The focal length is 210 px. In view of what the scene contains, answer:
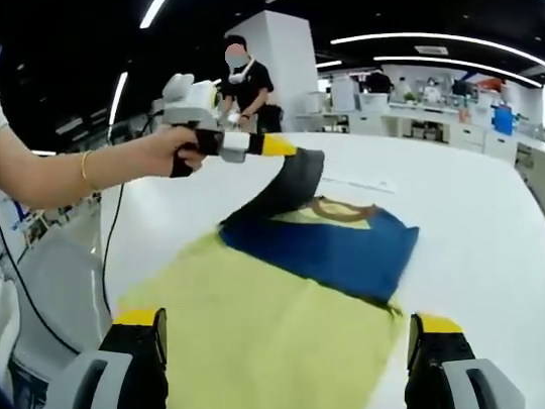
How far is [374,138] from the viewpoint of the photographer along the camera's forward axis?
898mm

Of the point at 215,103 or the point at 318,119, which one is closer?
the point at 215,103

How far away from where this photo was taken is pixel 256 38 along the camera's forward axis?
2.425 metres

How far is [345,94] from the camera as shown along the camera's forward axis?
7.135 feet

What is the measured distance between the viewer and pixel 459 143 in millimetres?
1446

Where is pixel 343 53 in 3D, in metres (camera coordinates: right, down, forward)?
(1.937, -4.352, 4.728)

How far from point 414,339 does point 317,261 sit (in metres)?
0.212

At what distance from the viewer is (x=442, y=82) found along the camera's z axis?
3.708m

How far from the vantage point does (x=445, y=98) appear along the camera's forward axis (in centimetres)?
369.4

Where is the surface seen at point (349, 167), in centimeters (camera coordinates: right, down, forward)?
(23.1, -11.4, 60.8)

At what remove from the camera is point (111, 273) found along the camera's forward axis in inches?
13.56

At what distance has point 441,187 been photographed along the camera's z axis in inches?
15.99

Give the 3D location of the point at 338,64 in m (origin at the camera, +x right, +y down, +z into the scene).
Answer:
(1.796, -4.007, 4.904)

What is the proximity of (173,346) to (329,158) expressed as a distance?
0.701m

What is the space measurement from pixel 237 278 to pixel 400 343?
228 mm

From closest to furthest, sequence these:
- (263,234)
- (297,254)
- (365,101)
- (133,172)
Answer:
(133,172)
(297,254)
(263,234)
(365,101)

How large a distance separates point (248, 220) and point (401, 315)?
311mm

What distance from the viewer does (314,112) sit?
260.4cm

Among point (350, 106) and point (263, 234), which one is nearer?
point (263, 234)

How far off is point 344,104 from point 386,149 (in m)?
1.858

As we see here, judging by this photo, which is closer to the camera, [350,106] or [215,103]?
[215,103]

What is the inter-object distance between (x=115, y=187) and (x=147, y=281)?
1.193 meters

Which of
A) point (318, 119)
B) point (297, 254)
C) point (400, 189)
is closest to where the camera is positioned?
point (297, 254)
